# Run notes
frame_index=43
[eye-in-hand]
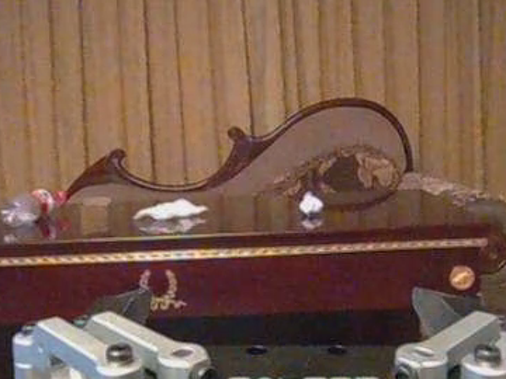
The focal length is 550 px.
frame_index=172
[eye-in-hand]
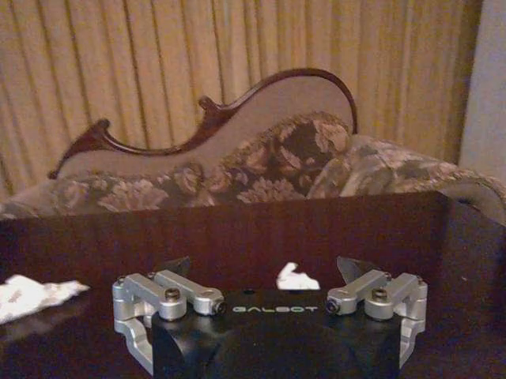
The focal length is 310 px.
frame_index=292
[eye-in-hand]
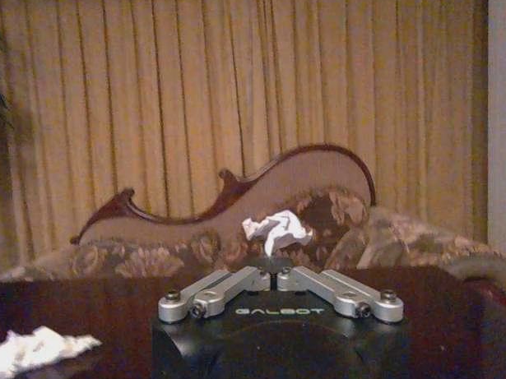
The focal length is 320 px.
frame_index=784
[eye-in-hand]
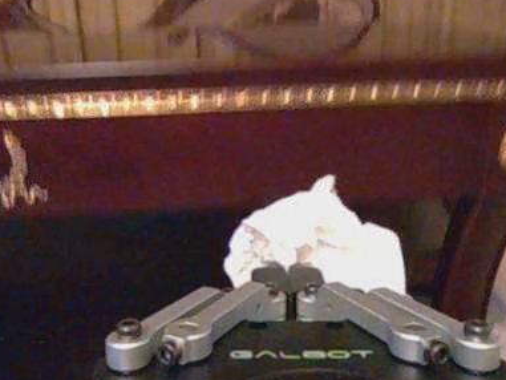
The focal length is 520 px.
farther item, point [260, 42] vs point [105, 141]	point [260, 42]
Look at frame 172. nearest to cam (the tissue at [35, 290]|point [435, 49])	the tissue at [35, 290]
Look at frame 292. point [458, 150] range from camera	2.26 m
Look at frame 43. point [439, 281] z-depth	0.98 m
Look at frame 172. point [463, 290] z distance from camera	0.30 m
